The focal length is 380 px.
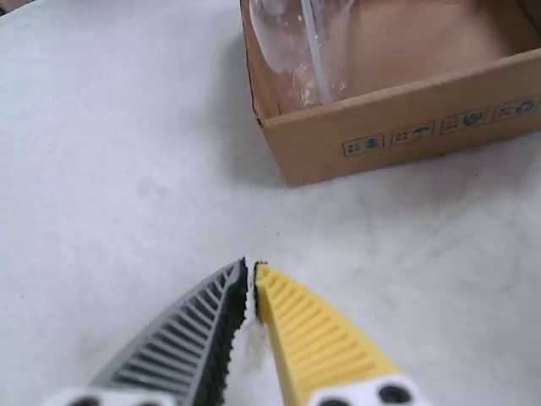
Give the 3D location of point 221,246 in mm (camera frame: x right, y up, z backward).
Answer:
(-28, -23, -206)

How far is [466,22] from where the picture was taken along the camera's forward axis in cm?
22.9

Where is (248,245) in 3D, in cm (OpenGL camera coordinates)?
(-1.2, -2.2, -20.2)

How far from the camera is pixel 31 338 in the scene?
215 millimetres

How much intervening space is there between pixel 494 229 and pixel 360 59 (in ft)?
0.43

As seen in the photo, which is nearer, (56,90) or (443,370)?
(443,370)

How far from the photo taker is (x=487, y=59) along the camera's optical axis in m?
0.21

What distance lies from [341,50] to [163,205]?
150mm

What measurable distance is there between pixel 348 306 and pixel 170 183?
0.13 m

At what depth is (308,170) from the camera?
0.19 metres

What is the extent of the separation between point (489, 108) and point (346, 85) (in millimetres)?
88

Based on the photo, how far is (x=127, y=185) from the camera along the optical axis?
251 mm

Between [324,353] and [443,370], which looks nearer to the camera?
[324,353]

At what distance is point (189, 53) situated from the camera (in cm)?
30.2

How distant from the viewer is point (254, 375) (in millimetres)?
169

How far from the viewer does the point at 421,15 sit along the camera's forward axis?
0.24m

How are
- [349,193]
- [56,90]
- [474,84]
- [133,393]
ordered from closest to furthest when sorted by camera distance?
[133,393]
[474,84]
[349,193]
[56,90]

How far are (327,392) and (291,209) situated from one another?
5.24 inches

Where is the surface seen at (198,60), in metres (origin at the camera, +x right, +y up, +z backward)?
(-0.057, 0.111, -0.295)

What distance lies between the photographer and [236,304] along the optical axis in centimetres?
11.6

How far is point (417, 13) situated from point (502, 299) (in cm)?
18.4

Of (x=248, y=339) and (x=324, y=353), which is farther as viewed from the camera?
(x=248, y=339)

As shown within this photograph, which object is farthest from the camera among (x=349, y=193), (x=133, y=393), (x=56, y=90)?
(x=56, y=90)
